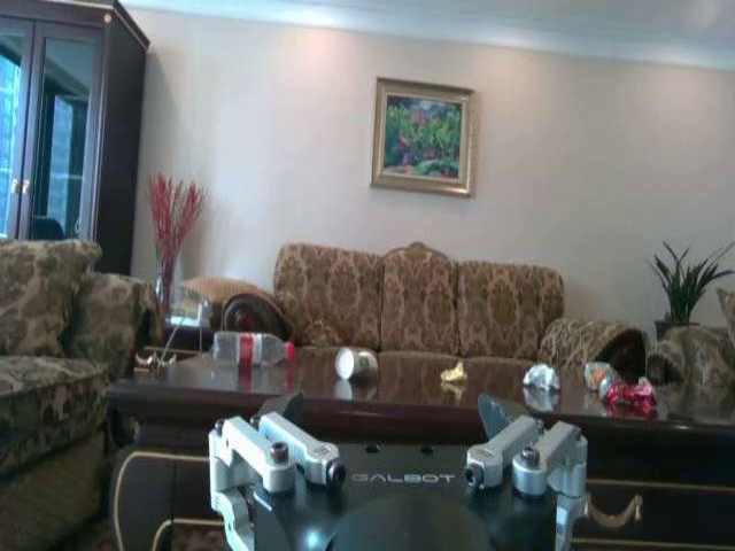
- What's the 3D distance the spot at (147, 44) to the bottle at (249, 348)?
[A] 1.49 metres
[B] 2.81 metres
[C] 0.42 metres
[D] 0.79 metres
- B
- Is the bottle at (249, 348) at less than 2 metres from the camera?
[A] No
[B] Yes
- B
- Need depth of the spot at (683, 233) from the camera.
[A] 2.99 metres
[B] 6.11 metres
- A
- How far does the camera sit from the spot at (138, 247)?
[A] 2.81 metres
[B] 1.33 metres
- A
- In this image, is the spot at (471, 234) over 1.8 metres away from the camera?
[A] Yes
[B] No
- A
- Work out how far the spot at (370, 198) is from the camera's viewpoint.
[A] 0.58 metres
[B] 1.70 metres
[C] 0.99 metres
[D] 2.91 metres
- D
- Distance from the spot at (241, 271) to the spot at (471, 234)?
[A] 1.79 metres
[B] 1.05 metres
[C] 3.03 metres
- A
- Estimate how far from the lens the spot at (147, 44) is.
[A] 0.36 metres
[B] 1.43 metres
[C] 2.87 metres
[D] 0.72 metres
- C
